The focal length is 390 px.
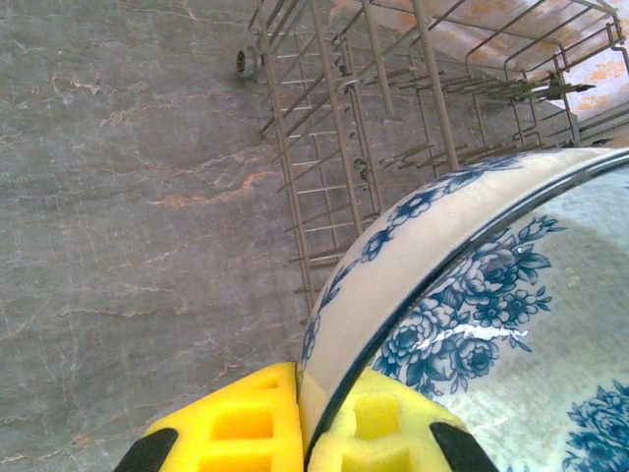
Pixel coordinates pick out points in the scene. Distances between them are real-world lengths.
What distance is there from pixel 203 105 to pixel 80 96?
0.111 m

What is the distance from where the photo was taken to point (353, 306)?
73 millimetres

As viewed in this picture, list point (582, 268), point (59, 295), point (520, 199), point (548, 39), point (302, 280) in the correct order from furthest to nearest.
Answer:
point (548, 39) > point (302, 280) > point (59, 295) > point (582, 268) > point (520, 199)

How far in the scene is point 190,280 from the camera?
359 millimetres

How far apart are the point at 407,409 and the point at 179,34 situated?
43.6 cm

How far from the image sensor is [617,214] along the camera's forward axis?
0.340ft

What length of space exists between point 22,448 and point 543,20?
749 mm

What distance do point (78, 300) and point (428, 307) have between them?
0.300 meters

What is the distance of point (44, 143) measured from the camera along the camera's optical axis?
325mm

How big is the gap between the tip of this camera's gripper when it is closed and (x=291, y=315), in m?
0.311

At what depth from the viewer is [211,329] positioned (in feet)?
1.183

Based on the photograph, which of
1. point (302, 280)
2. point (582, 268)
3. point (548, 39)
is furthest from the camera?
point (548, 39)

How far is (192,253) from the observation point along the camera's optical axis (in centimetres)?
36.5

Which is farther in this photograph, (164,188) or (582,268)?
(164,188)

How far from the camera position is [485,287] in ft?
0.413

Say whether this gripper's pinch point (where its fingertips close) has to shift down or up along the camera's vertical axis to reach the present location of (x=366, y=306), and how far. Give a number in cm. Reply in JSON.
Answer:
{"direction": "up", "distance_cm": 2.2}

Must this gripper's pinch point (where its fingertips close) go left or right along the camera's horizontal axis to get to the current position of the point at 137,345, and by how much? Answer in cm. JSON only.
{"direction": "left", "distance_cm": 14.9}

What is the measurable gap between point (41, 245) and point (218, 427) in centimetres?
31.8

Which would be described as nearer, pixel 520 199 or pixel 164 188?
pixel 520 199

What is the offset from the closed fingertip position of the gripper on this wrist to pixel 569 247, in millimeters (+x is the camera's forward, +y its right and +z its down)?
(22, 77, -32)

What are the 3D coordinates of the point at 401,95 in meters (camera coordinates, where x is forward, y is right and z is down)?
(0.534, 0.127, -0.195)

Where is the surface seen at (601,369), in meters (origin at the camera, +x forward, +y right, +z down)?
(0.131, 0.100, 0.045)

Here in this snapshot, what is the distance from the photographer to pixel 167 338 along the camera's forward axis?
0.342 m

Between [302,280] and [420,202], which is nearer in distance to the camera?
[420,202]

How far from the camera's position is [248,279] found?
0.385 m

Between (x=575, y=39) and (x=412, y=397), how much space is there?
699mm

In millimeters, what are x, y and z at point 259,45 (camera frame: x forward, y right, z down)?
(439, -57, -218)
